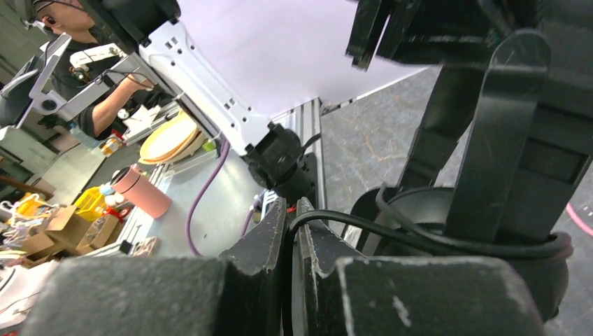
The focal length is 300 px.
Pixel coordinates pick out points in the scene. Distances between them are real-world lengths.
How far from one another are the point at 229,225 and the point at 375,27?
50.1 centimetres

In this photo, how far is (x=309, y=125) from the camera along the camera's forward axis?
69.4 cm

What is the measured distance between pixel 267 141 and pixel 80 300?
41.7cm

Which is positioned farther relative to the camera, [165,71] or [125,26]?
[165,71]

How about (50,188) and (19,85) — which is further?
(50,188)

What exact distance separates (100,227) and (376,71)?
8.215 feet

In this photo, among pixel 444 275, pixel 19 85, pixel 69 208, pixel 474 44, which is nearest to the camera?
pixel 444 275

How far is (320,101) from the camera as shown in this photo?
76.7cm

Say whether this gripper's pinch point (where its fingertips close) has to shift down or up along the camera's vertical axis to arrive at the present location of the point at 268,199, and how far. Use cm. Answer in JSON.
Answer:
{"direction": "down", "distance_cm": 4.3}

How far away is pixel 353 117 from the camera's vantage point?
0.634 meters

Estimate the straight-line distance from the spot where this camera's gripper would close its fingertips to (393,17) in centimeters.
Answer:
10.9

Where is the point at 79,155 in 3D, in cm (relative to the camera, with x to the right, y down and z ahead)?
(-332.8, -20.5, 462.3)

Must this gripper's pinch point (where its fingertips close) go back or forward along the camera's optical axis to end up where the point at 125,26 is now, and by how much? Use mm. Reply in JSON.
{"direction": "forward", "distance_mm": 184}

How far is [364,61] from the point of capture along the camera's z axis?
0.576 feet

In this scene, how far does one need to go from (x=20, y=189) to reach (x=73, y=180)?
66.9 cm

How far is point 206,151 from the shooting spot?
2.857ft

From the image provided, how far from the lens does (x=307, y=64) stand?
0.709 meters

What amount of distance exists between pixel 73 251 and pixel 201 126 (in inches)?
88.57

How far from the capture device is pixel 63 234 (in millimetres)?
2266

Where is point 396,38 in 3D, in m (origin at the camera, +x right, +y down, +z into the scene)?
(0.056, -0.072, 0.166)

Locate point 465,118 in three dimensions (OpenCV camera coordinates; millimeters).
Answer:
(119, -35, 209)

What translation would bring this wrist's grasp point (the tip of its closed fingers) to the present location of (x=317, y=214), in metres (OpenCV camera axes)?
(0.010, 0.001, -0.034)

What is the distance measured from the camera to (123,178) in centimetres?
67.8

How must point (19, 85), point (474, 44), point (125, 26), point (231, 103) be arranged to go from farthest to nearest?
point (19, 85), point (231, 103), point (125, 26), point (474, 44)

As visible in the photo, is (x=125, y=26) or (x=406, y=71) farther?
(x=406, y=71)

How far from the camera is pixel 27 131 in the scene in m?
4.569

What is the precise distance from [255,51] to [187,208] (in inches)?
15.72
